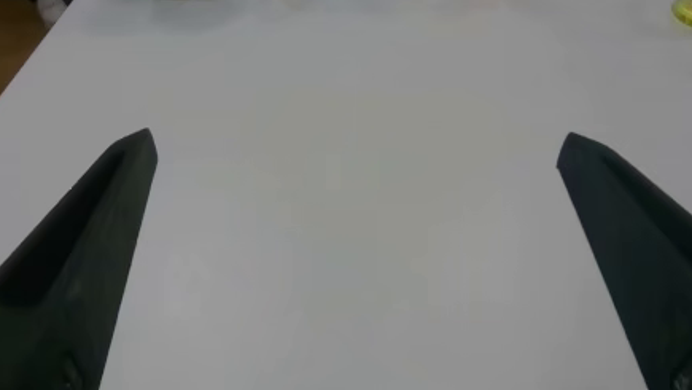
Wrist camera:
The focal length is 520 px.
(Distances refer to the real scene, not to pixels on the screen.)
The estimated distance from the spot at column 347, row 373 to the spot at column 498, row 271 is 0.10 m.
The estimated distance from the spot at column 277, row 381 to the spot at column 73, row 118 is 0.25 m.
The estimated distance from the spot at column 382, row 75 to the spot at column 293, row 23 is 0.11 m.
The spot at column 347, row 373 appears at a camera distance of 0.23 m.
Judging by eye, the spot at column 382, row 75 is 0.40 m from the camera.
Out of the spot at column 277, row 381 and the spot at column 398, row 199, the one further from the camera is the spot at column 398, row 199.
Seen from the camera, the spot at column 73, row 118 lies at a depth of 0.35 m.
